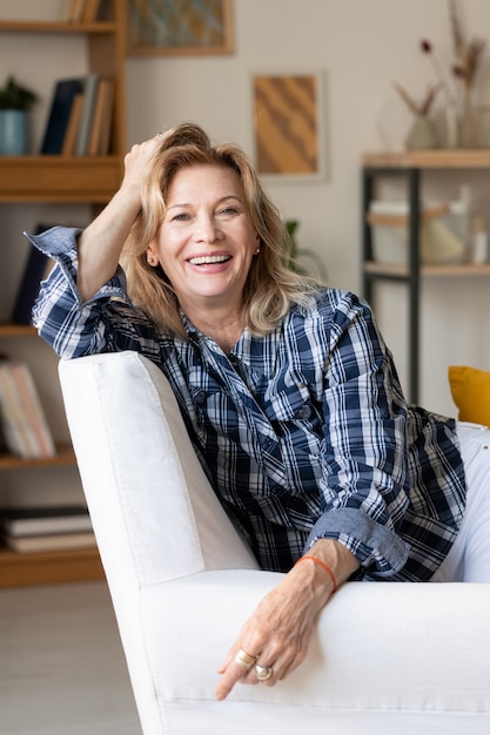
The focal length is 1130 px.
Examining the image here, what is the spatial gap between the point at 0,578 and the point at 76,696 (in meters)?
0.88

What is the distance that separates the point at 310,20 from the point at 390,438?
7.75 ft

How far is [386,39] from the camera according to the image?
3.78 metres

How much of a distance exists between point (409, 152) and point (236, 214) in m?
1.89

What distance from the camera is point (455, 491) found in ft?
6.56

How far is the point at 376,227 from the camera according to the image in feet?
12.5

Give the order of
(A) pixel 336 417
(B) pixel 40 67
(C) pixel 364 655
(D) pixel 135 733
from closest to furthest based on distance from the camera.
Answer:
(C) pixel 364 655
(A) pixel 336 417
(D) pixel 135 733
(B) pixel 40 67

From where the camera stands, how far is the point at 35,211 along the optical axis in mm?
3605

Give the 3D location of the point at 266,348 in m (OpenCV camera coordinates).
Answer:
(0.04, -0.03, 1.88)

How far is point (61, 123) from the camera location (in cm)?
340

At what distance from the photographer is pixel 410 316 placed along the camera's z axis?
3664 millimetres

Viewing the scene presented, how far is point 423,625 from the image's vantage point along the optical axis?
4.71 feet

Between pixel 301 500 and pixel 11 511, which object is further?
pixel 11 511

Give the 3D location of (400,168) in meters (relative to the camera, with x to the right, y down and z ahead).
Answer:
(0.50, -0.64, 3.62)

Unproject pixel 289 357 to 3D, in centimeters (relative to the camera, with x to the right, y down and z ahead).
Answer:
(7, -2, 185)

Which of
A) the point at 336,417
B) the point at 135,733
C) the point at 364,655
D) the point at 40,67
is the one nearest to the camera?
the point at 364,655

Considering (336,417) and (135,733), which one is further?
(135,733)

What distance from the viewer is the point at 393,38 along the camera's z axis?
3787 mm

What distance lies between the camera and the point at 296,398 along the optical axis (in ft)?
6.02

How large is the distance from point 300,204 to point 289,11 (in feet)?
2.07

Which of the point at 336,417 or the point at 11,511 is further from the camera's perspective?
the point at 11,511

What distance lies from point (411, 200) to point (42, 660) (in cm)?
180

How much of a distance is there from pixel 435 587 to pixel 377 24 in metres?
2.72
